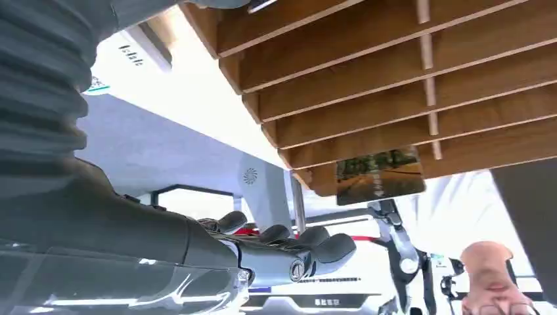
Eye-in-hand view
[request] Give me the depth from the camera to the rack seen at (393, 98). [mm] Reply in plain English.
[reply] Its depth is about 176 mm.
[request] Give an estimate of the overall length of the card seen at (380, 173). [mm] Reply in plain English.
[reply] 54 mm end to end.
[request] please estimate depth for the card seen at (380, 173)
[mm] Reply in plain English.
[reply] Depth: 187 mm.
